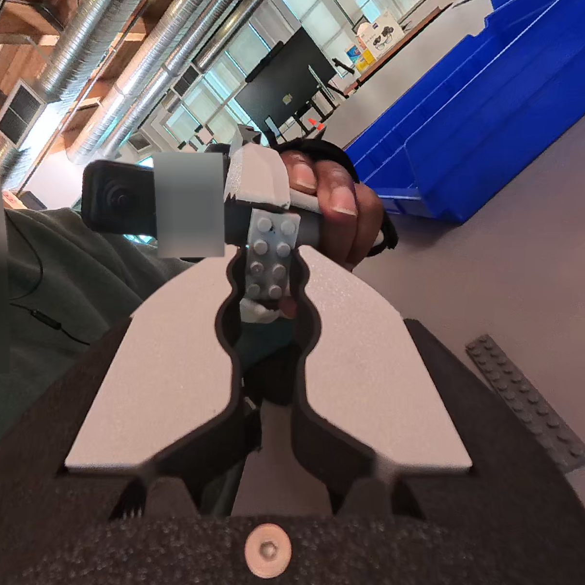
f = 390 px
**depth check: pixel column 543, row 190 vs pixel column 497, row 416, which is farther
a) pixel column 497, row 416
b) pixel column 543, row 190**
b)

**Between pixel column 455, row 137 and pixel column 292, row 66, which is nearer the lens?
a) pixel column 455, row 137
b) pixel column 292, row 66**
a)

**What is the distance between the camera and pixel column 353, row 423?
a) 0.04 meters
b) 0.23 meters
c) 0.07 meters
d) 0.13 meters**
c)

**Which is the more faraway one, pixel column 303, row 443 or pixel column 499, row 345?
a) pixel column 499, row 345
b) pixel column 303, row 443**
a)

